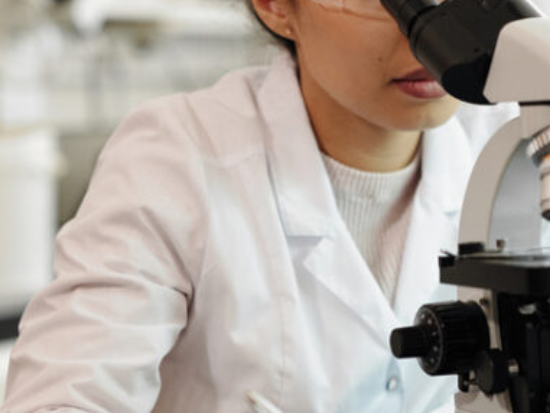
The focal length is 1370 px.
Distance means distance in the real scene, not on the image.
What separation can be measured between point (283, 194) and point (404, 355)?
13.7 inches

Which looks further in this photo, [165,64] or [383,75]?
[165,64]

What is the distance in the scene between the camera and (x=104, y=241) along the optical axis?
127cm

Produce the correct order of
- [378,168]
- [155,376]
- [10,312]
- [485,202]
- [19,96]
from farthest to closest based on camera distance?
1. [19,96]
2. [10,312]
3. [378,168]
4. [155,376]
5. [485,202]

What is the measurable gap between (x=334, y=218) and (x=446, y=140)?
0.66 feet

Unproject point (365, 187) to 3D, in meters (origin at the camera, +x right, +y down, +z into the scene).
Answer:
(0.10, -0.02, 1.47)

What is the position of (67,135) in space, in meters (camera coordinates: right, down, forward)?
(-0.48, -0.17, 3.31)

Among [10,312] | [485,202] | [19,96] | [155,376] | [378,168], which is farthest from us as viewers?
[19,96]

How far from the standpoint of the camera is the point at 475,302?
1060 millimetres

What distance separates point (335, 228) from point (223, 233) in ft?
0.40

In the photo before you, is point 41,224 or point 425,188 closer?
point 425,188

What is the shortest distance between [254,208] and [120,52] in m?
2.53

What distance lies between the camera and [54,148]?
3.21 meters

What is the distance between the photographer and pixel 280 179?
1.39 meters

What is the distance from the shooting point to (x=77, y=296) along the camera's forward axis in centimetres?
122

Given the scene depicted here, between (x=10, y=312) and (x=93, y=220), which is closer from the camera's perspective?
(x=93, y=220)

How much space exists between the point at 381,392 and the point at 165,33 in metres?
2.66

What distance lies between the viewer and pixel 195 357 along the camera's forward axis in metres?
1.37

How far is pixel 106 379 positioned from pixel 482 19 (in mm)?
440

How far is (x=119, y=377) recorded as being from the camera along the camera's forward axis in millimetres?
1208

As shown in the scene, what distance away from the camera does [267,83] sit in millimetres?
1462

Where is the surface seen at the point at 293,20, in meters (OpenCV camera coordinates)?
(0.02, -0.19, 1.44)

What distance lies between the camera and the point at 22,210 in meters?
2.79
